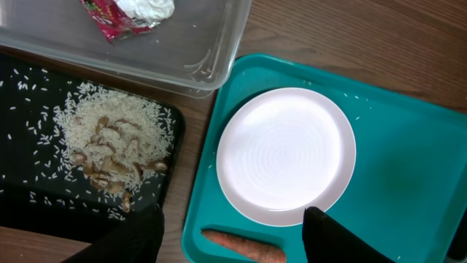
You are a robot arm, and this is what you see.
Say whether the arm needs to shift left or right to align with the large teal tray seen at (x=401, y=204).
Right.
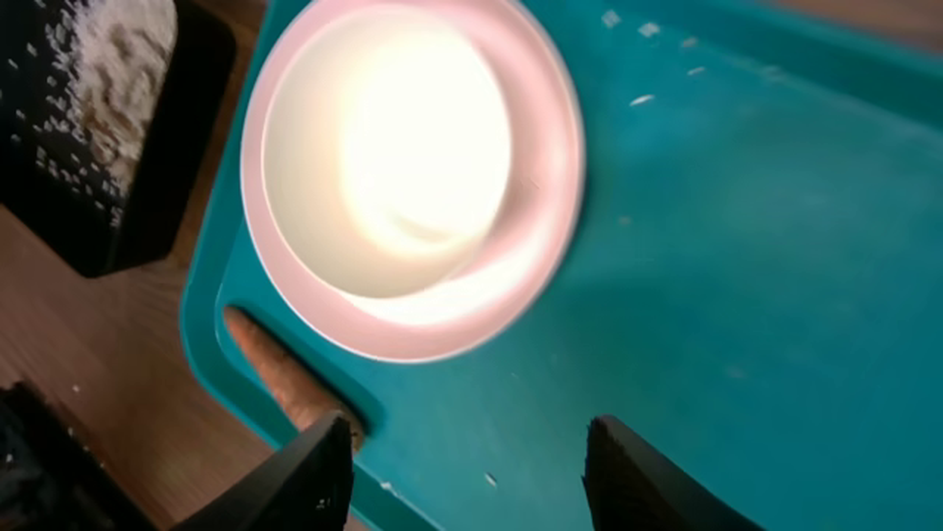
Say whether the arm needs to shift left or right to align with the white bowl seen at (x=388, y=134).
Left.
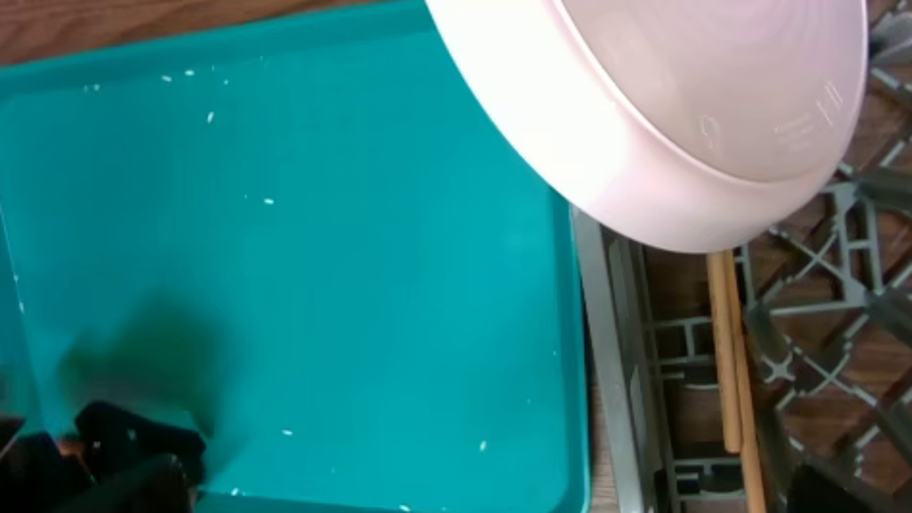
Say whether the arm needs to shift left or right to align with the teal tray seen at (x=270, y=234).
Left.
